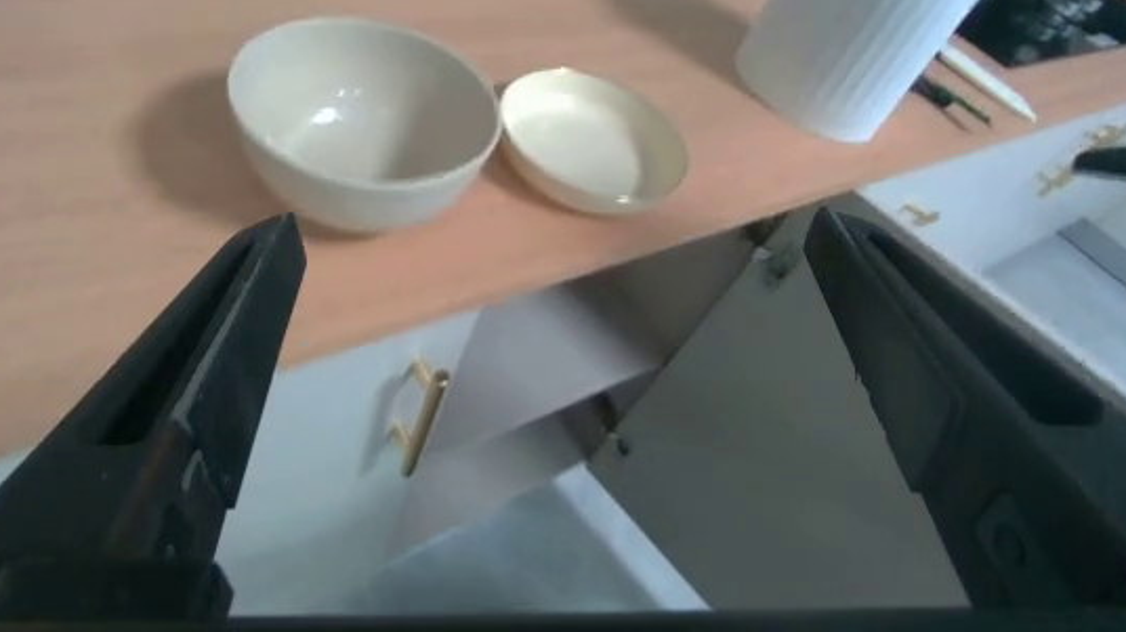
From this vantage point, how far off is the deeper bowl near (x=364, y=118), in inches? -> About 16.9in
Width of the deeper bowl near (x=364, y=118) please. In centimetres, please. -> About 13.4cm
